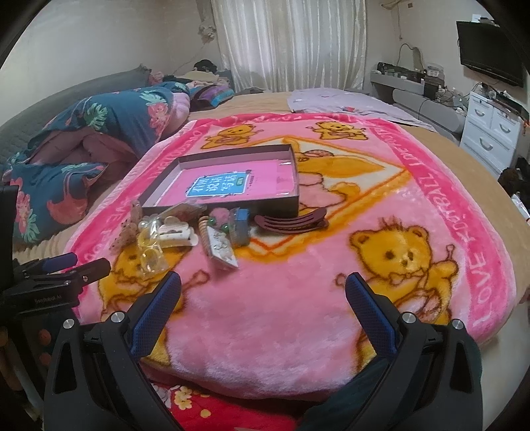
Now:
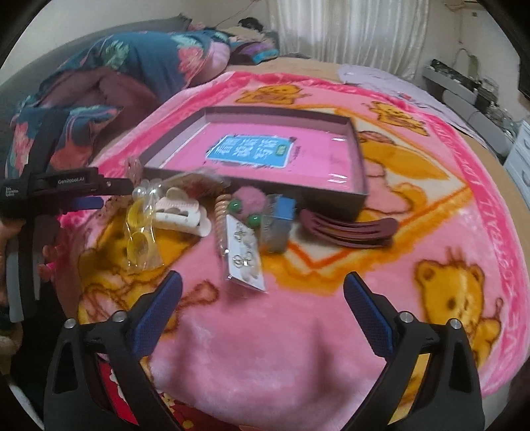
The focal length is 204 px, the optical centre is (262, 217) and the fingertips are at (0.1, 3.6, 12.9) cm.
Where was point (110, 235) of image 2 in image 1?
[124, 259]
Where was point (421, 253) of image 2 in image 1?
[355, 227]
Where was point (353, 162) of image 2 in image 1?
[294, 178]
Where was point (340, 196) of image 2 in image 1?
[281, 201]
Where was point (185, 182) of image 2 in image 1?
[176, 211]
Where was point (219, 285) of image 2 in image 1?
[209, 270]
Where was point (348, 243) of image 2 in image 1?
[292, 230]
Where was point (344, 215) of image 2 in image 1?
[287, 214]
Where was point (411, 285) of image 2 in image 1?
[348, 249]
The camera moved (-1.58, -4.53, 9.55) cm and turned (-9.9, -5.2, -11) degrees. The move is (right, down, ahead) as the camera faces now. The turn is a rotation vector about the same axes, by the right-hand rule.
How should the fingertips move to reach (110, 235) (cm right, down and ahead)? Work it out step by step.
Same point in image 1: (124, 259)
Lens distortion: significant, but it mostly cancels in the depth
With the camera's turn undone = (124, 259) rotated by (9.9, 5.2, 11) degrees = (149, 199)
Shift in x = 149 - 110 = 39 px
Pixels from centre = 149 - 262 = -113 px
Depth = (focal length × move right - pixels from centre × move ahead) / shift = (204 × (-1.58) - (-113) × 9.55) / 39 = (-322.32 - (-1079.15)) / 39 = 756.83 / 39 = 19.4 cm
Right of the camera ≈ -18.4 cm
Down from the camera ≈ 2.2 cm
Offset = (right, down, depth) - fingertips = (-18.4, 2.2, 19.4) - (0.1, 3.6, 12.9) = (-18.5, -1.4, 6.5) cm
Between the fingers? no
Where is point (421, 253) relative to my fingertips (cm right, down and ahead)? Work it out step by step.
Same point in image 1: (355, 227)
Lens distortion: too large to triangulate
Estimated depth ≈ 17.6 cm
Right of the camera ≈ 18.0 cm
Down from the camera ≈ 4.0 cm
Offset = (right, down, depth) - fingertips = (18.0, 4.0, 17.6) - (0.1, 3.6, 12.9) = (17.9, 0.4, 4.7) cm
Between the fingers? no
